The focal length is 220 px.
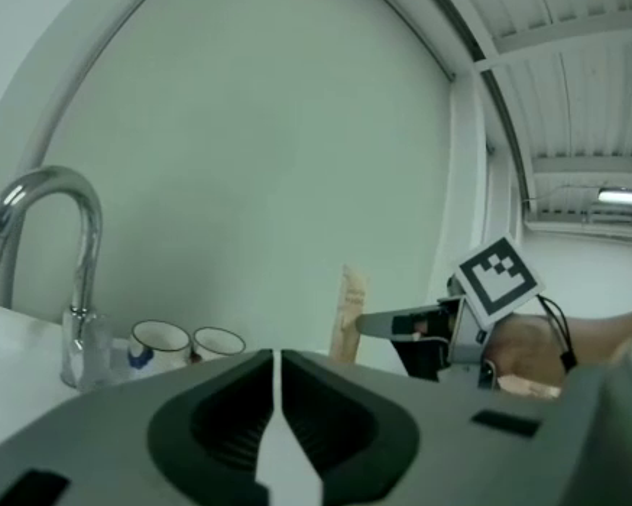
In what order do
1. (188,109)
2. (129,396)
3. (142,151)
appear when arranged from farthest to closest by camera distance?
(188,109) > (142,151) > (129,396)

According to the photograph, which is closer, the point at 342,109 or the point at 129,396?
the point at 129,396

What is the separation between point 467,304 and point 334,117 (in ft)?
2.139

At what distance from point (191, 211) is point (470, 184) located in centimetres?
136.5

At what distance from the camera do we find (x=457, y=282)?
192 millimetres

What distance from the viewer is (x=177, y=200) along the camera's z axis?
0.390 meters

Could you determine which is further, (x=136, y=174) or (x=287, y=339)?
(x=287, y=339)

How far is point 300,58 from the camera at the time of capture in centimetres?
52.4

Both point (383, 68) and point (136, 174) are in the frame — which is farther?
point (383, 68)

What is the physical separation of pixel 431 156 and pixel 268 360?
1247mm

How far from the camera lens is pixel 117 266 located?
328 mm

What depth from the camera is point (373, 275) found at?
31.74 inches

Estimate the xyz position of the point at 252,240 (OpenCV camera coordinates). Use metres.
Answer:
(-0.153, -0.029, 0.508)

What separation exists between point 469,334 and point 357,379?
0.471 feet

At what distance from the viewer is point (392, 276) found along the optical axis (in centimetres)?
88.6

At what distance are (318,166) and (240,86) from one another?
303mm

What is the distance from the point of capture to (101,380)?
14.4 cm

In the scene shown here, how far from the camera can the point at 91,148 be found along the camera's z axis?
10.41 inches

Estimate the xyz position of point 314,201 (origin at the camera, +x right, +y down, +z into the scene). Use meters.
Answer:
(-0.002, -0.145, 0.607)

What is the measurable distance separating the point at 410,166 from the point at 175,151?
35.29 inches

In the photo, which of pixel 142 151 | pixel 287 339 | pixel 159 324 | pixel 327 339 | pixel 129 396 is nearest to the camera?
pixel 129 396

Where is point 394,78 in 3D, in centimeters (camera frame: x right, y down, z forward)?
(37.8, -77.2, 81.0)

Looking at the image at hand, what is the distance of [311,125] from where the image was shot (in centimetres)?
57.3
